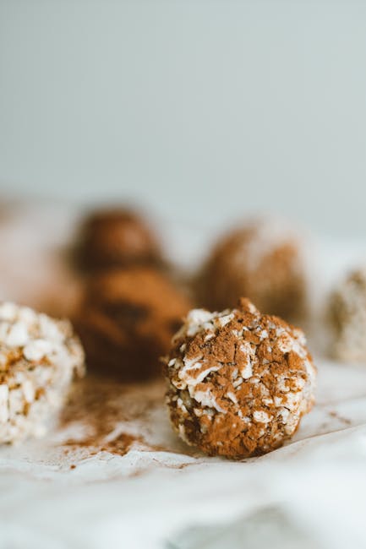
The brown cocoa dusted ball at (237, 382) width?
1. 4.6 centimeters
2. 3.1 centimeters
2. 3.1 centimeters
